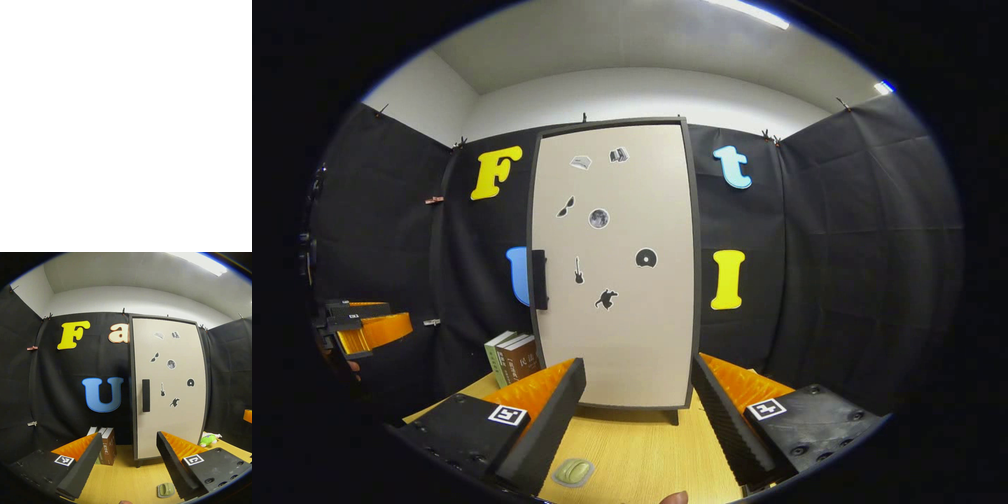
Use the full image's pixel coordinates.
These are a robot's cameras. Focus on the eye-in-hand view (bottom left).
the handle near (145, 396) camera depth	460 mm
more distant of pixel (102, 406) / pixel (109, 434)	pixel (102, 406)
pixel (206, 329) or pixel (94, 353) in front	pixel (94, 353)
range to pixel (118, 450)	705 mm
